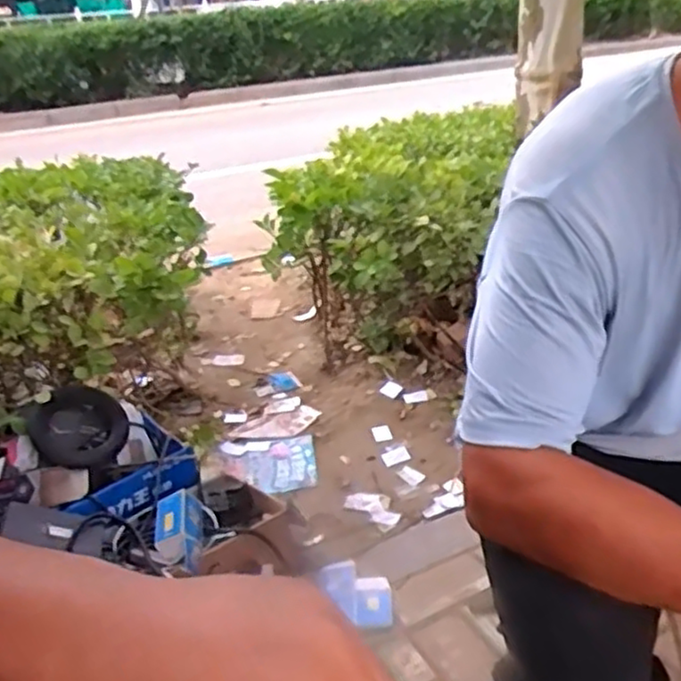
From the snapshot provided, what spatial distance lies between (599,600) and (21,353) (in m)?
1.115

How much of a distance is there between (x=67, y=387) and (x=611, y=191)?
111.8 cm

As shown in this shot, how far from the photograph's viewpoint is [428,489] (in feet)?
4.790

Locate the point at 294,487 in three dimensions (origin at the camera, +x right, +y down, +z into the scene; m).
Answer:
(-0.102, 0.325, 1.554)

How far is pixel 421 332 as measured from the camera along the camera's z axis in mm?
1987

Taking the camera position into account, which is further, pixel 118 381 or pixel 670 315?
pixel 118 381

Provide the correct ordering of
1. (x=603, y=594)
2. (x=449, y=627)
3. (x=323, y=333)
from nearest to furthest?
(x=603, y=594)
(x=449, y=627)
(x=323, y=333)

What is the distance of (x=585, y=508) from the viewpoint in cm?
50.8

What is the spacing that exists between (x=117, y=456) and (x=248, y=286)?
141.8 cm

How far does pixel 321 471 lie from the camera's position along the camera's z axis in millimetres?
1584

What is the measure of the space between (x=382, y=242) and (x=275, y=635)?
151.2 centimetres

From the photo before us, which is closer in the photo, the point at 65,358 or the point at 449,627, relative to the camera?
the point at 449,627

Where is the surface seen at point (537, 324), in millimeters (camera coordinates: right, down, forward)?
(162, -13, 577)

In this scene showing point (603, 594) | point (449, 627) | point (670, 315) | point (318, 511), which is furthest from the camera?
point (318, 511)

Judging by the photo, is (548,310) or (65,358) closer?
(548,310)

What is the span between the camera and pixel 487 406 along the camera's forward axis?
22.70 inches

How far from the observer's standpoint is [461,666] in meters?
1.057

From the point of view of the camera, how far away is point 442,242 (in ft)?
5.300

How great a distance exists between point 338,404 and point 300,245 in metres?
0.434

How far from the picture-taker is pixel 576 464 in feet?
1.757

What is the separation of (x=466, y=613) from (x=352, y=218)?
1034mm

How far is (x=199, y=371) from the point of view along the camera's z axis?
203.6 cm

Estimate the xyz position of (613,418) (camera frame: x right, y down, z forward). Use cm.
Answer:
(27.2, 7.8, 69.8)
